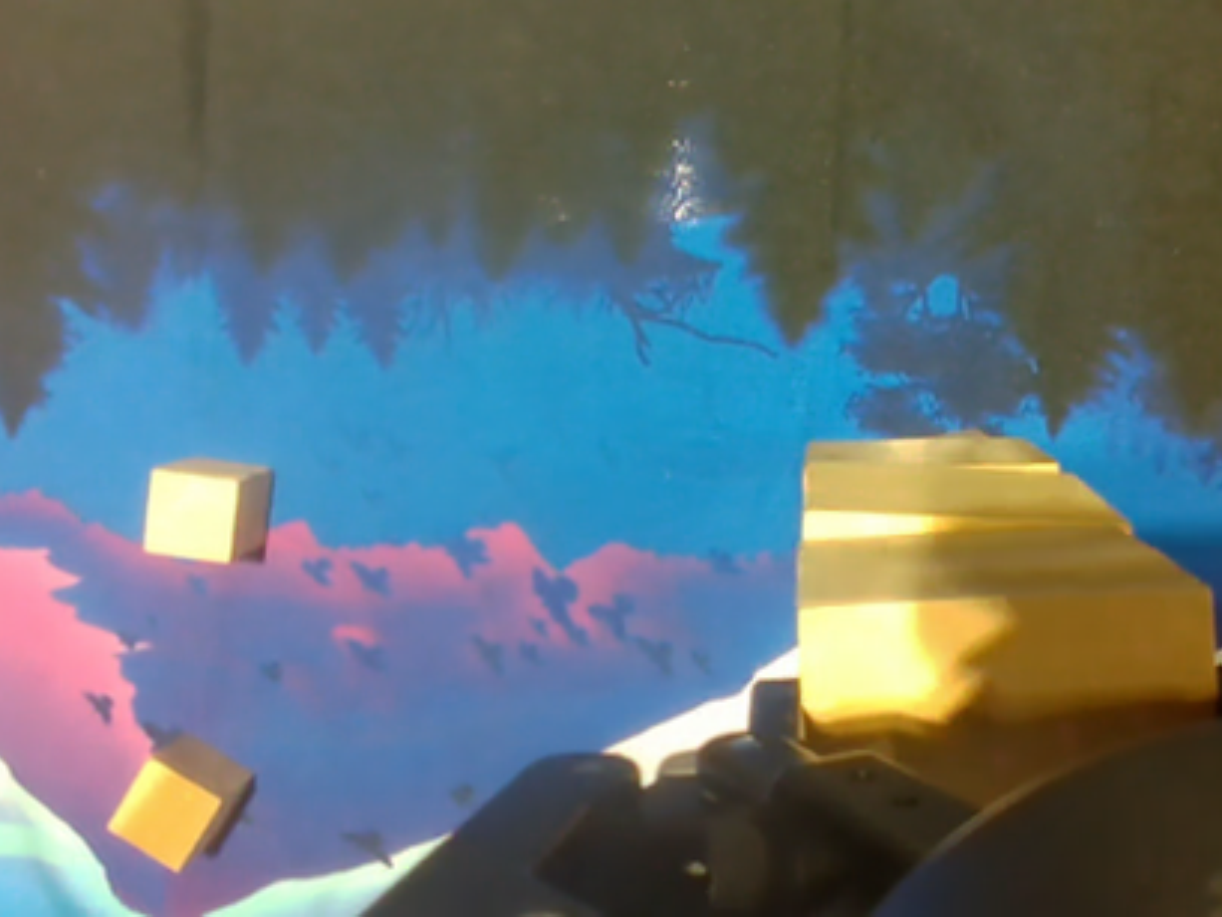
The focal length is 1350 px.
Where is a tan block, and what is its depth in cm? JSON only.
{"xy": [189, 793], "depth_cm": 47.0}
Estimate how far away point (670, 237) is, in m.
0.480
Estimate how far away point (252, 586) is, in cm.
49.0
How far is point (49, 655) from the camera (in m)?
0.493
